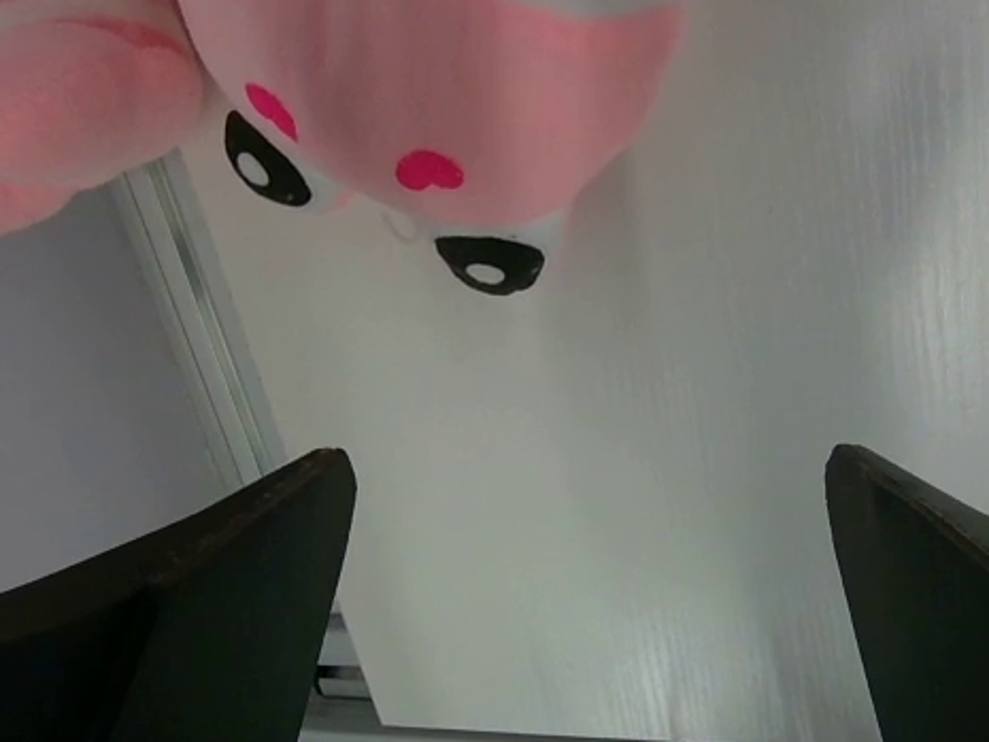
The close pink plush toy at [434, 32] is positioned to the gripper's left.
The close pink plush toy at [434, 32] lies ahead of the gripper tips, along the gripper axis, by 64mm.
